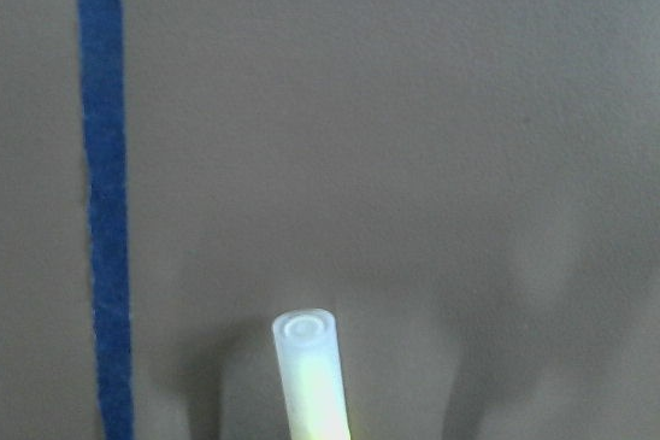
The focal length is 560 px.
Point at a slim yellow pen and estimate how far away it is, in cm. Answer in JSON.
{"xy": [305, 333], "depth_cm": 14.0}
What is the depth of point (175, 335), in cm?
14.8
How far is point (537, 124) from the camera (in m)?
0.126
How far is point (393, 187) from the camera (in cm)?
13.2
